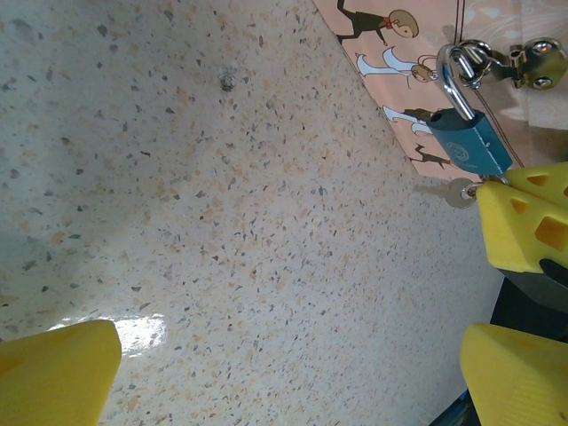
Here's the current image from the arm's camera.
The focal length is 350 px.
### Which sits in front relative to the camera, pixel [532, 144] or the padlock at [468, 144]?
The padlock at [468, 144]

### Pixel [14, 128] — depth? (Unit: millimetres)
~80 mm

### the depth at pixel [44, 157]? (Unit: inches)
~3.4 in

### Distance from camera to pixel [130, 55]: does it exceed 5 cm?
Yes

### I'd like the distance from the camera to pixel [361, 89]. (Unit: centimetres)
~17.2 cm

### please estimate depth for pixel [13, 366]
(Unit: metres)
~0.070 m

